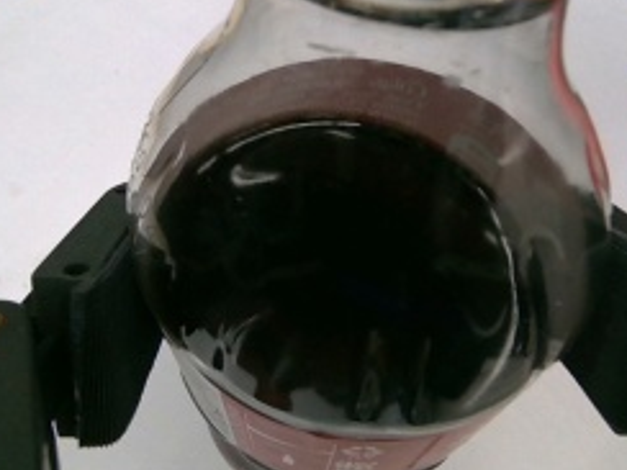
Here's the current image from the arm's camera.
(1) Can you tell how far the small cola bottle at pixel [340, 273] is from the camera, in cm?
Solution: Approximately 6.8 centimeters.
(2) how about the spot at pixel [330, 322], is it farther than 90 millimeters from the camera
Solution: No.
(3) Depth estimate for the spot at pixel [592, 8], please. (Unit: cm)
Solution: Approximately 40.0 centimeters.
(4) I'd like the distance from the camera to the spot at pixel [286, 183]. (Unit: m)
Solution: Approximately 0.067 meters.
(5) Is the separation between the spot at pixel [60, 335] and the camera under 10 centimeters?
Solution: Yes.
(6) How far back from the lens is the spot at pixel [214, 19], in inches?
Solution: Approximately 13.6 inches.
